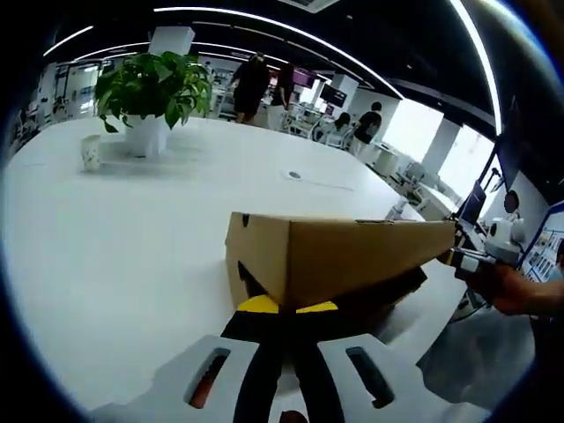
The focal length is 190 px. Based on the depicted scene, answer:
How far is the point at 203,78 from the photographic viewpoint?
400 millimetres

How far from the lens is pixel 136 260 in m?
0.191

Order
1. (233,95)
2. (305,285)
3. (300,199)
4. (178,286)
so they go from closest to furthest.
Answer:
1. (305,285)
2. (178,286)
3. (300,199)
4. (233,95)

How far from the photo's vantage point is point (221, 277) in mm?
235

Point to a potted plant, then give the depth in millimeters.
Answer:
(155, 93), 274 millimeters

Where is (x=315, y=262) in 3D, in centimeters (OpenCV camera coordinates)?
(1.2, 2.3, 8.1)

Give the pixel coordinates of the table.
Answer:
[115, 237]

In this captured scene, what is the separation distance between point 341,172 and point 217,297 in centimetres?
75.1

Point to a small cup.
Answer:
[91,152]

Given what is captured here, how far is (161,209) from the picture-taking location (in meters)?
0.285

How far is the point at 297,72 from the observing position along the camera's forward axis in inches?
104.26

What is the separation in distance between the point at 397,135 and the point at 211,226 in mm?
6095

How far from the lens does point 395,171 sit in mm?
4442

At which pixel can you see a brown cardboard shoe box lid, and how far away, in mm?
[339,255], 86 mm

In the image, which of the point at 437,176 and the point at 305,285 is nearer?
the point at 305,285

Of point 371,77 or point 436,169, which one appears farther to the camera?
point 371,77

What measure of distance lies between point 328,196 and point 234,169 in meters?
0.285

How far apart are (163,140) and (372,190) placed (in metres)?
0.824

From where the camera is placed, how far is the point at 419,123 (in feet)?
13.209

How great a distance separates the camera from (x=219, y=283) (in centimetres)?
22.6

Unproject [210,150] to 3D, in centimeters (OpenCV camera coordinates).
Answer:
(-25.8, -19.7, 55.0)
